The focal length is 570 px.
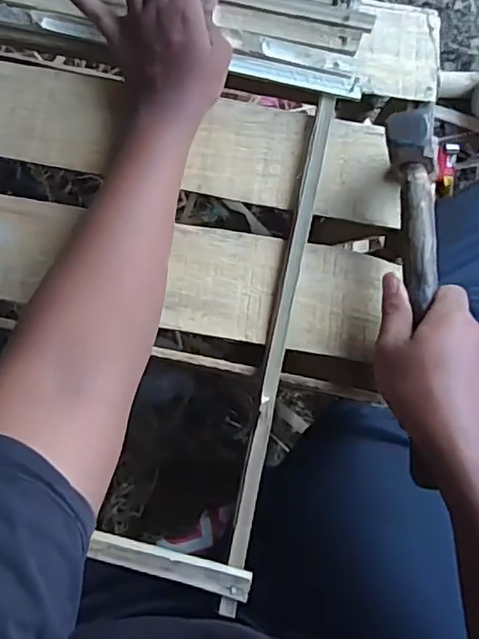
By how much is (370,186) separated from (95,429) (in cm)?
32.2

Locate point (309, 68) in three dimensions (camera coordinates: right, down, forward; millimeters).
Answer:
(58, -225, 492)

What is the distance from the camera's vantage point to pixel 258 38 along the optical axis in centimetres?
48.5

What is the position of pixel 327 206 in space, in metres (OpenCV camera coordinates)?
(0.072, -0.104, 0.506)

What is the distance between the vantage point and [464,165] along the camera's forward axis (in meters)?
0.91

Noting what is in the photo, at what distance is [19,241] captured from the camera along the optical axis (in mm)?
463

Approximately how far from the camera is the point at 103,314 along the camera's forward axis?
14.36 inches

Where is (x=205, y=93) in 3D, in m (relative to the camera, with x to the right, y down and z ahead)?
(-0.030, -0.192, 0.455)

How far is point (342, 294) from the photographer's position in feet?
1.65

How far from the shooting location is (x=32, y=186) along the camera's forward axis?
75.7 centimetres

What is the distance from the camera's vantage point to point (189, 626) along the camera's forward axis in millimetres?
411

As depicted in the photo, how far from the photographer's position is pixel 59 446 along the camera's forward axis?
318 millimetres

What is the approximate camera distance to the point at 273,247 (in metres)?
0.50

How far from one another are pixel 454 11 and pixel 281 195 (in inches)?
25.40

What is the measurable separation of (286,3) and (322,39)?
4.7cm
